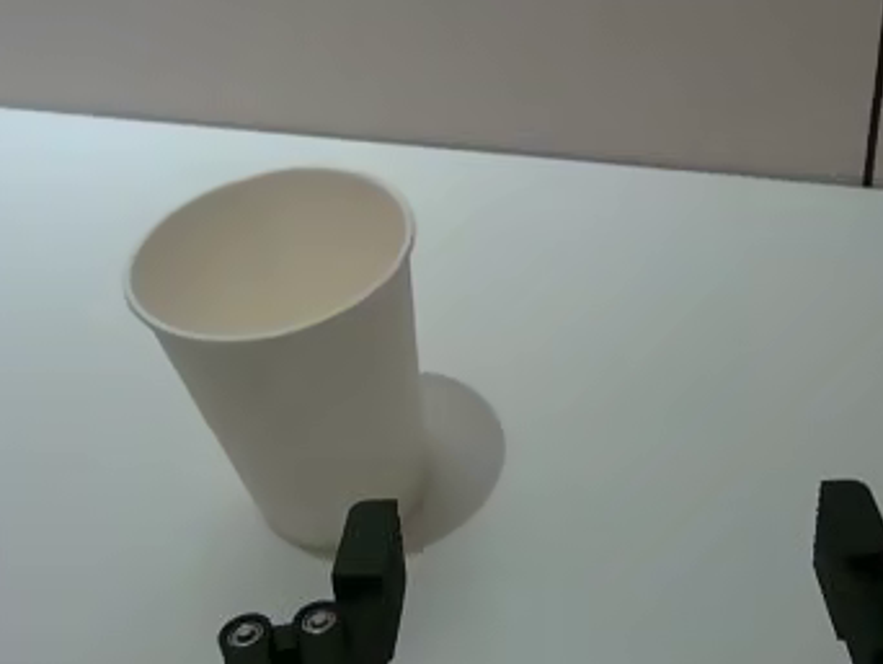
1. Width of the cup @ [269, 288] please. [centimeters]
To grasp the cup @ [269, 288], the gripper must open about 7.4cm.
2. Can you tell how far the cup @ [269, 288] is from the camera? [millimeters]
The cup @ [269, 288] sits 358mm from the camera.
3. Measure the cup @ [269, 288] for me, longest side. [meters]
End to end, the cup @ [269, 288] spans about 0.129m.
